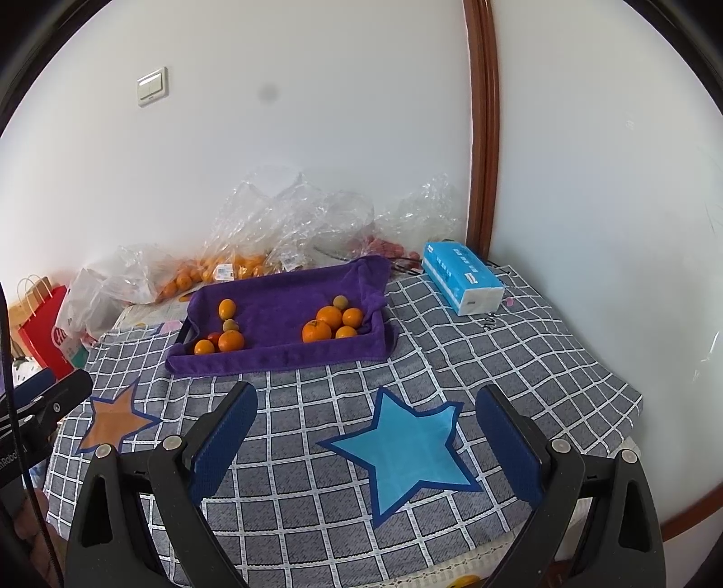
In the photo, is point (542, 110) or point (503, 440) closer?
point (503, 440)

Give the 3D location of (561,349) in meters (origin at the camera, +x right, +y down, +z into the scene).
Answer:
(0.313, 0.067, 0.365)

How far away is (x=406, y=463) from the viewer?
0.254m

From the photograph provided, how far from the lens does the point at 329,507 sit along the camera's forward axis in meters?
0.218

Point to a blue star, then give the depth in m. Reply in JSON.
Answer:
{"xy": [402, 452], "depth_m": 0.263}

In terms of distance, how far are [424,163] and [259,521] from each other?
29.23 inches

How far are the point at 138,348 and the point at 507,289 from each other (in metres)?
0.739

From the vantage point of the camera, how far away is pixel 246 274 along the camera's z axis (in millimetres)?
548

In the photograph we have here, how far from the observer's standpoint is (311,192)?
1.896 feet

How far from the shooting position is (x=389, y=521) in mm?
207

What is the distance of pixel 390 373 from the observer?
35.6 centimetres

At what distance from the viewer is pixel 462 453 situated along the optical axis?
0.254 metres

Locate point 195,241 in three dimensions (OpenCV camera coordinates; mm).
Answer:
(-432, -169, 595)

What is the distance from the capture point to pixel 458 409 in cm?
29.0

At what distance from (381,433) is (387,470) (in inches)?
1.75

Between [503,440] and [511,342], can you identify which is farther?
[511,342]

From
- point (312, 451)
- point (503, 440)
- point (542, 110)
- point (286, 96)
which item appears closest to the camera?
point (503, 440)

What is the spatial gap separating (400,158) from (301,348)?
1.649ft
